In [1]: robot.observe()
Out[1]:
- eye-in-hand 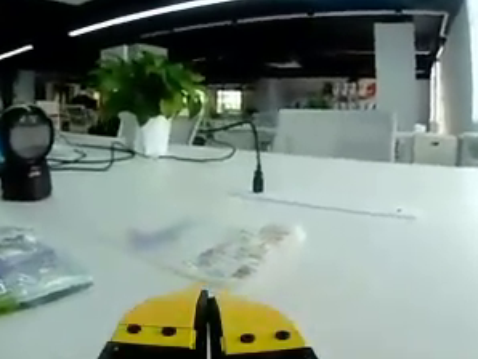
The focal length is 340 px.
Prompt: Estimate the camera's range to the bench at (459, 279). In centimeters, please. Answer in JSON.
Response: {"value_cm": 22.8}

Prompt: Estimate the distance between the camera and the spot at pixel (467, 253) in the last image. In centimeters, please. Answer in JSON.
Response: {"value_cm": 27.6}

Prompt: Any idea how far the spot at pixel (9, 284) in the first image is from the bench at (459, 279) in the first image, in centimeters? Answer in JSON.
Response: {"value_cm": 33.4}

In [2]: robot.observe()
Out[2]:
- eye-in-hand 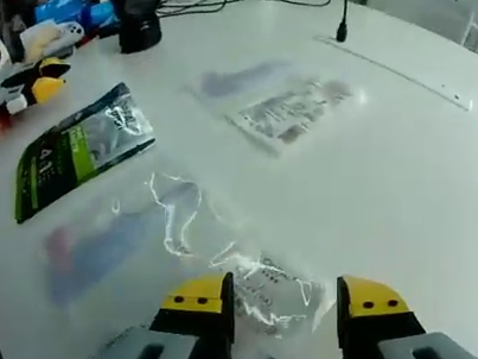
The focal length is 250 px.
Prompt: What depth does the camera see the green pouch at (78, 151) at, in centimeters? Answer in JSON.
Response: {"value_cm": 19.4}

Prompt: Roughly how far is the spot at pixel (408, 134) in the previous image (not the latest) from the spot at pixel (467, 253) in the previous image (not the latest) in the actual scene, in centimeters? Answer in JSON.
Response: {"value_cm": 304.2}

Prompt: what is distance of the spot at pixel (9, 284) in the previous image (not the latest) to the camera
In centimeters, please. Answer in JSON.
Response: {"value_cm": 18.5}

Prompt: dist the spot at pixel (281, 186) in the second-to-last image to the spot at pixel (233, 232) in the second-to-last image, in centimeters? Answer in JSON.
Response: {"value_cm": 27.2}

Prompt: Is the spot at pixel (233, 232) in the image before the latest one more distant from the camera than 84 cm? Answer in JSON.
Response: {"value": false}

